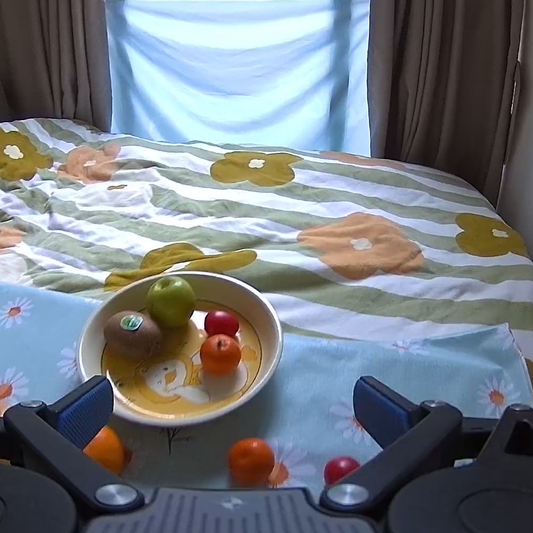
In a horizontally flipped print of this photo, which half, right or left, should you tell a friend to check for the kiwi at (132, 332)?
right
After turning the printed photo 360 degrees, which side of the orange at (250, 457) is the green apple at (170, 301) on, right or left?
left
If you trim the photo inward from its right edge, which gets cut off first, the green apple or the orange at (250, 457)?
the orange
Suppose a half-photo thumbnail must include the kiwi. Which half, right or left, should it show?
left
